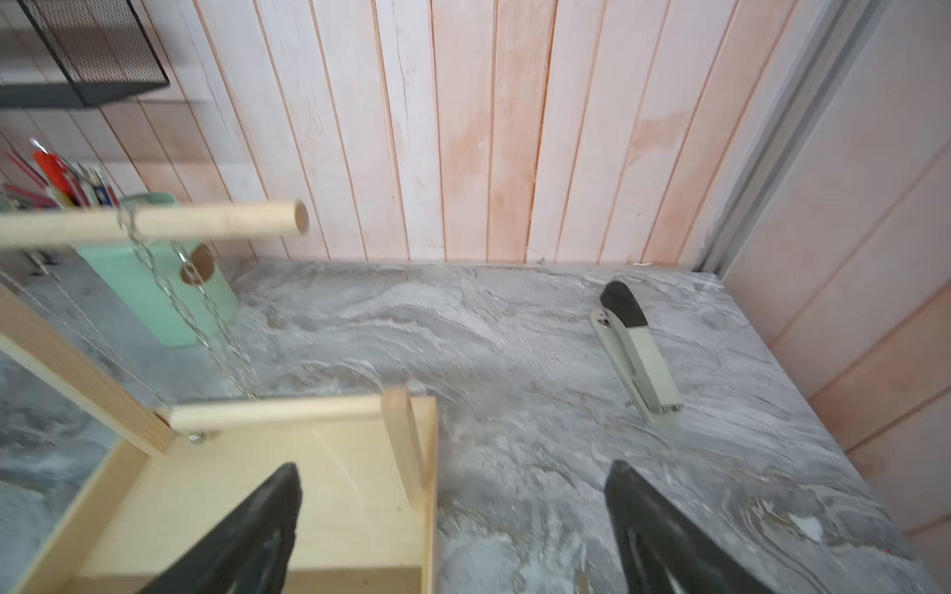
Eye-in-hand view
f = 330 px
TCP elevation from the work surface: 22.9 centimeters
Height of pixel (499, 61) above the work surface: 26.1 centimeters
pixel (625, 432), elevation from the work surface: 0.0 centimeters
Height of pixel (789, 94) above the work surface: 22.1 centimeters
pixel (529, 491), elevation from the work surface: 0.0 centimeters
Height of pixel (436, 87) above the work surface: 23.7 centimeters
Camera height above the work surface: 32.9 centimeters
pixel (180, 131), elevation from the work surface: 19.4 centimeters
